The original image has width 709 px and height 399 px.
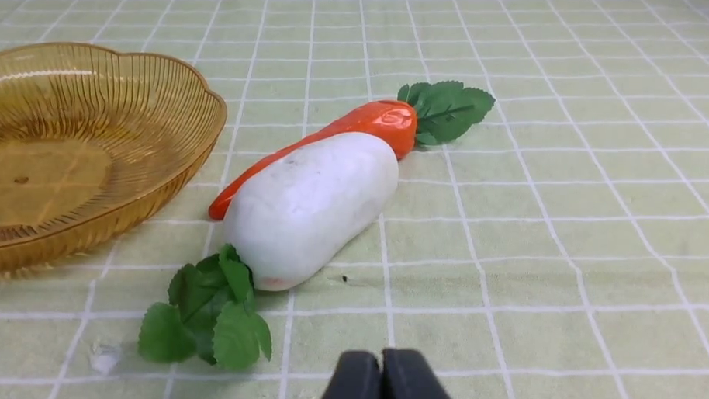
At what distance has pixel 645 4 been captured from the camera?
0.729 meters

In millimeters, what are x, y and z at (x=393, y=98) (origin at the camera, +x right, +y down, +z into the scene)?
(30, -78, 542)

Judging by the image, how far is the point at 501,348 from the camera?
31.7 cm

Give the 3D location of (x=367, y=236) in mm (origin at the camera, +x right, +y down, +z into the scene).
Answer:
(7, 21, 390)

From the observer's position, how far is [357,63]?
60.0 cm

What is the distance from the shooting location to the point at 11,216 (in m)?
0.401

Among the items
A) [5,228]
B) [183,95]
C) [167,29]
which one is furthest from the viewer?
[167,29]

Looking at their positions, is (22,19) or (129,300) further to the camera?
(22,19)

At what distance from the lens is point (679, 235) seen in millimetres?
392

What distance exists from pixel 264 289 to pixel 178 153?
0.150 metres

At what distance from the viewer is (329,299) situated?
34.4cm

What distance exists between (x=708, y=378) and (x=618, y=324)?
44 millimetres

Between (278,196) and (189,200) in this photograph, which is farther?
(189,200)

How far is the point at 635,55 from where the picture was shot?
61.3cm

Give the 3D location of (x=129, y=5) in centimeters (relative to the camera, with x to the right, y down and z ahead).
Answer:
(-22.7, -19.6, 72.1)

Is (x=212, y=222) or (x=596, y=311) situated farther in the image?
(x=212, y=222)

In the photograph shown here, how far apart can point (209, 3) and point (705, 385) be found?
0.591m

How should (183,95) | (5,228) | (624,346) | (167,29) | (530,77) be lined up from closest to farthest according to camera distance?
(624,346) → (5,228) → (183,95) → (530,77) → (167,29)

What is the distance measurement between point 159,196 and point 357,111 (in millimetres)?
140

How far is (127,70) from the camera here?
19.50 inches

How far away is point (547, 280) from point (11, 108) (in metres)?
0.370

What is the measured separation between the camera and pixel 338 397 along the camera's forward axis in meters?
0.096

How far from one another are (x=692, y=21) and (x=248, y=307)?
582 mm
